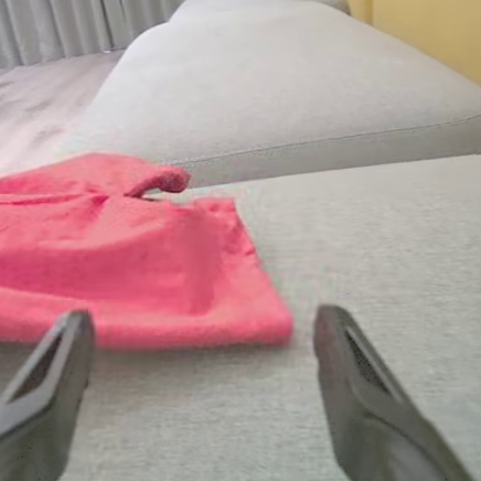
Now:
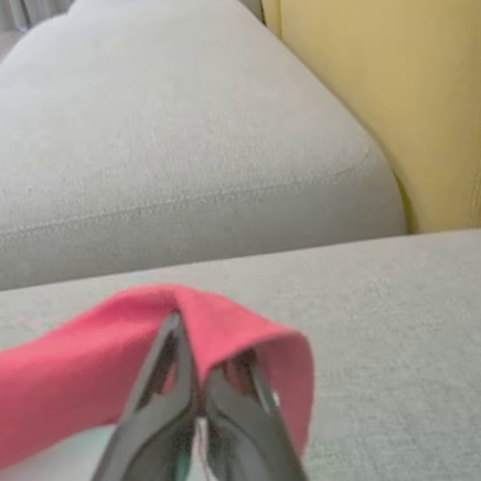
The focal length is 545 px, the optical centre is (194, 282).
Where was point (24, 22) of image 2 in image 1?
[108, 45]
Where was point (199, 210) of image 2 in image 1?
[341, 147]
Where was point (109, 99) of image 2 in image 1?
[244, 70]
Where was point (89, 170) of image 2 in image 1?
[243, 115]
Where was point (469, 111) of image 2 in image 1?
out of view
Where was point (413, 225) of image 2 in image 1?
out of view
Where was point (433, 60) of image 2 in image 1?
out of view
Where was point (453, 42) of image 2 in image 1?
out of view
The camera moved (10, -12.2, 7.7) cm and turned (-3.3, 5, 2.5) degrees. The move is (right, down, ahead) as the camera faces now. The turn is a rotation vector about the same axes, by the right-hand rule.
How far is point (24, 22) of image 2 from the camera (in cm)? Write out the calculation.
Same point in image 1: (108, 45)
Lens distortion: small
Without the rotation = (108, 45) rotated by (3.3, -5, -2.5) degrees = (44, 7)
Shift in x = 44 - 24 = 20 px
Pixels from centre = 44 - 194 = -150 px
Depth = (focal length · move right - pixels from centre · move ahead) / shift = (545 · 10 - (-150) · 7.7) / 20 = (5450 - (-1155)) / 20 = 6605 / 20 = 330.2 cm
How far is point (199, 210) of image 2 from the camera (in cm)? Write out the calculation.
Same point in image 1: (341, 147)
Lens distortion: small
Without the rotation = (341, 147) rotated by (3.3, -5, -2.5) degrees = (286, 111)
Shift in y = 111 - 210 = -99 px
Pixels from centre = 111 - 282 = -171 px
Depth = (focal length · move down - pixels from centre · move ahead) / shift = (545 · (-12.2) - (-171) · 7.7) / (-99) = (-6649 - (-1316.7)) / (-99) = -5332.3 / (-99) = 53.9 cm
